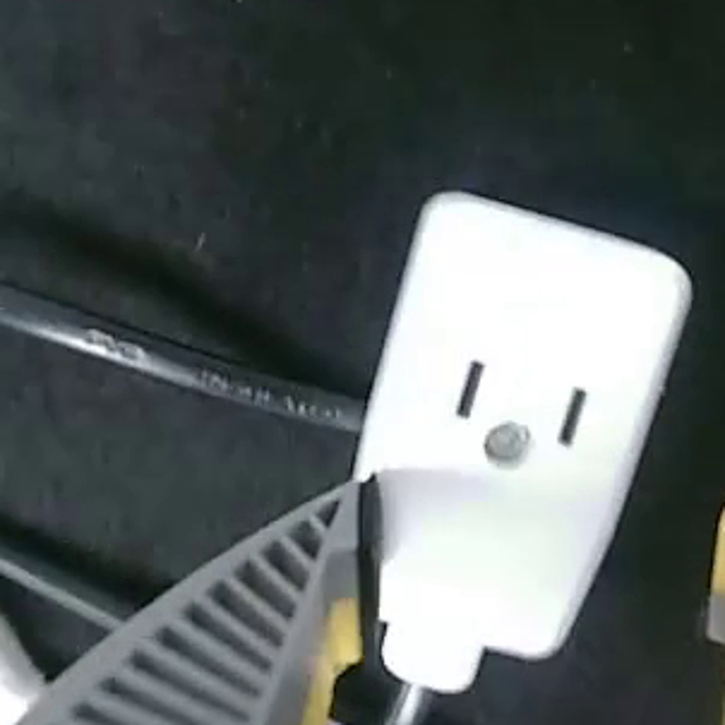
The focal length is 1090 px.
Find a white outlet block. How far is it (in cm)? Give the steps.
Position in the image: (534, 339)
Opposite edges: (368, 418), (627, 492)
Size in pixels = sqrt((627 - 368)**2 + (492 - 418)**2) = 269 px
Real size ~ 3.1 cm
Distance from the camera = focal length * real size / size in pixels = 1090 * 3.1 / 269 = 12.6 cm
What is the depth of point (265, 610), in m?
0.099
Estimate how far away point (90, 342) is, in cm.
14.4
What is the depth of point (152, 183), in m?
0.144
